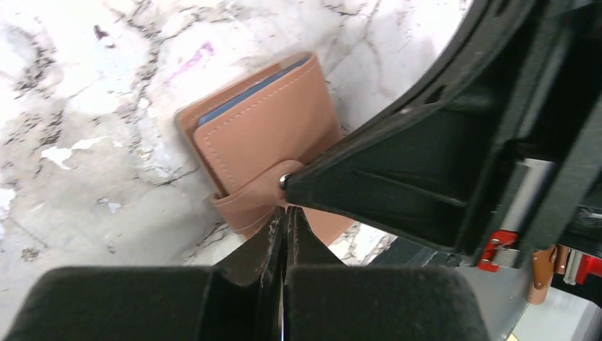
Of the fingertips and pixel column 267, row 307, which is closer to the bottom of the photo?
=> Pixel column 267, row 307
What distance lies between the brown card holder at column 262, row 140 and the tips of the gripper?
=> Approximately 37 mm
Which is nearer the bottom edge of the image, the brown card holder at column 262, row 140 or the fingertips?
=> The fingertips
